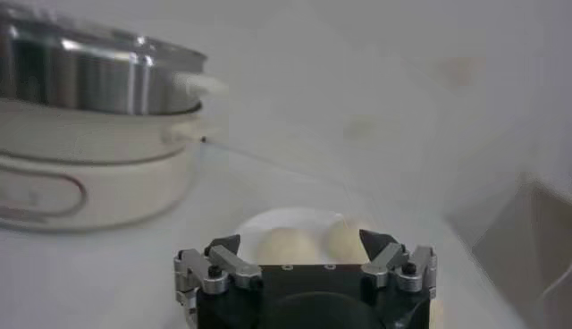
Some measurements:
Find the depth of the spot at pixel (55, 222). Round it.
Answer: About 32 centimeters from the camera.
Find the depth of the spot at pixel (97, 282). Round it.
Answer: About 28 centimeters from the camera.
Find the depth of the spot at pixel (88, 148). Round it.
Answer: About 30 centimeters from the camera.
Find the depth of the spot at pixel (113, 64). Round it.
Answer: About 28 centimeters from the camera.
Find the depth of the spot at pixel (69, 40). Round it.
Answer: About 26 centimeters from the camera.
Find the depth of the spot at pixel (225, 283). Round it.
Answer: About 15 centimeters from the camera.
